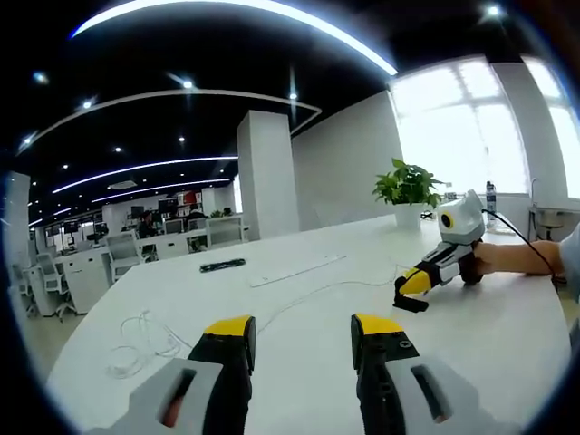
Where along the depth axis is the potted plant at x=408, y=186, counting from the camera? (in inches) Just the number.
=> 30.7
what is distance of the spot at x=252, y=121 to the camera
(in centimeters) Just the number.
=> 251.0
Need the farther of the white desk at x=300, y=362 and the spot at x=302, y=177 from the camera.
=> spot at x=302, y=177
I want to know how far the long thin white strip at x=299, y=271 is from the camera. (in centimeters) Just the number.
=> 47.1
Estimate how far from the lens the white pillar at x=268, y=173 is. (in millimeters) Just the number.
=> 2688
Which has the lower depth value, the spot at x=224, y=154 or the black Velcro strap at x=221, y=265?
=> black Velcro strap at x=221, y=265
